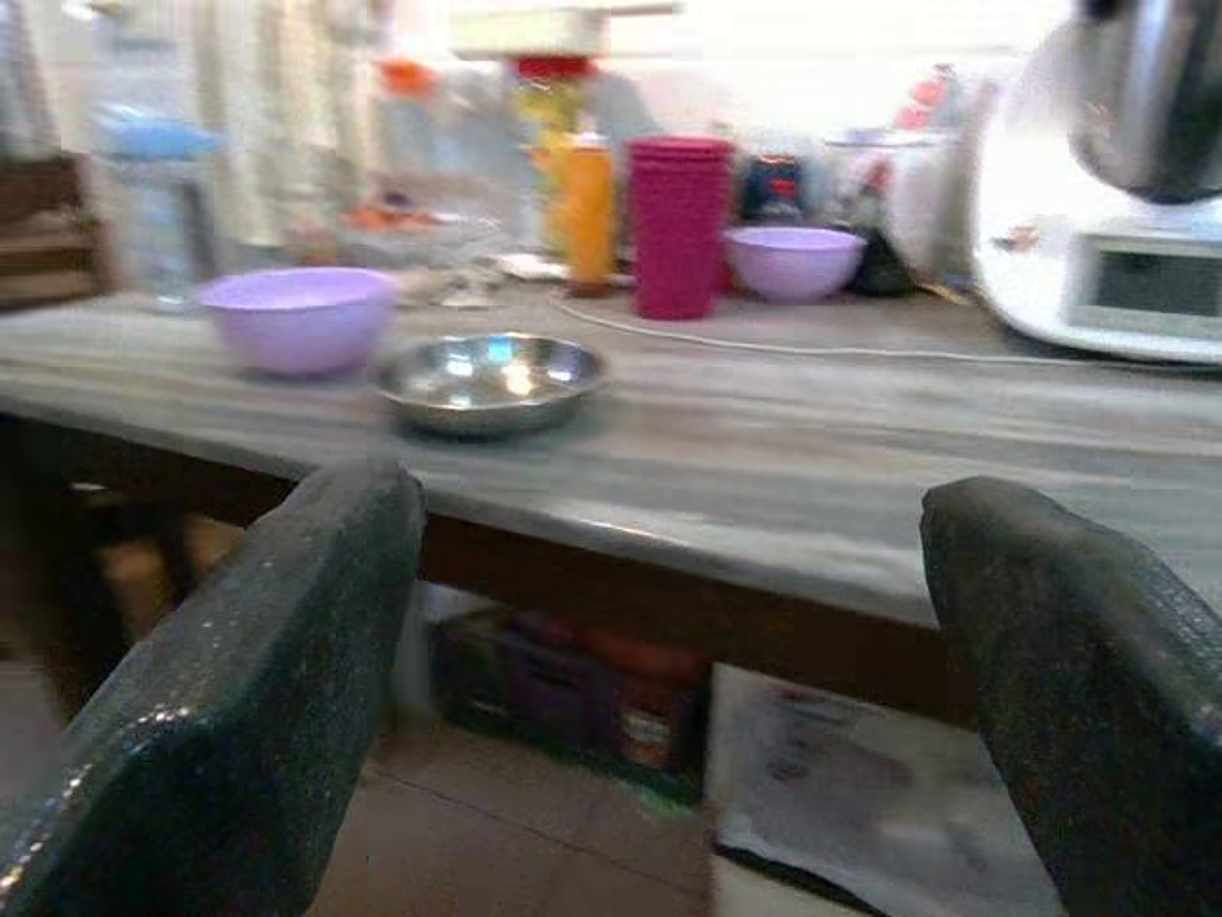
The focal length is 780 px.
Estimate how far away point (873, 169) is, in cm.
75.9
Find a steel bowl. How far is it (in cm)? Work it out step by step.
Position in the image: (485, 386)
Edges: (379, 384), (602, 384)
Apparent size = 602 - 379 = 223 px
True size ≈ 13.0 cm
Depth = focal length * true size / apparent size = 780 * 13.0 / 223 = 45.5 cm
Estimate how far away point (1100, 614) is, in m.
0.067
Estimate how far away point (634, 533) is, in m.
0.337
